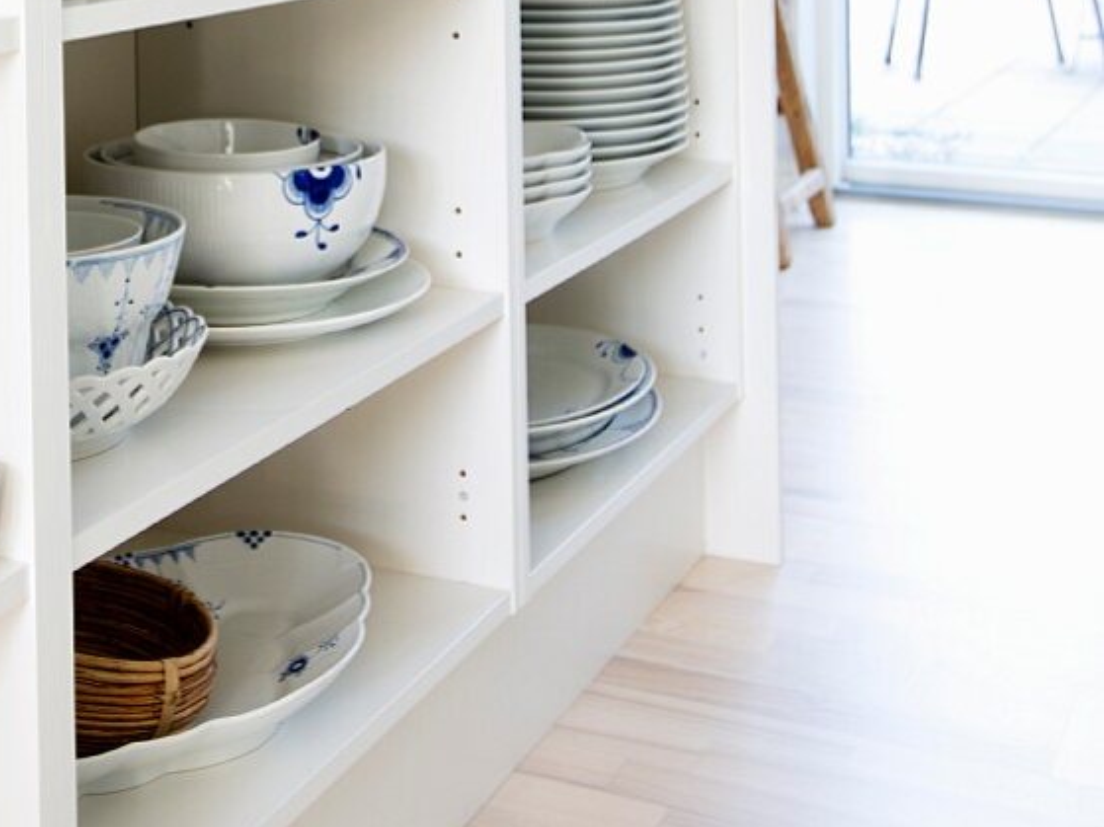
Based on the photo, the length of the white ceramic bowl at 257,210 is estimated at 0.2 m.
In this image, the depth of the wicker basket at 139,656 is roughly 2.4 m.
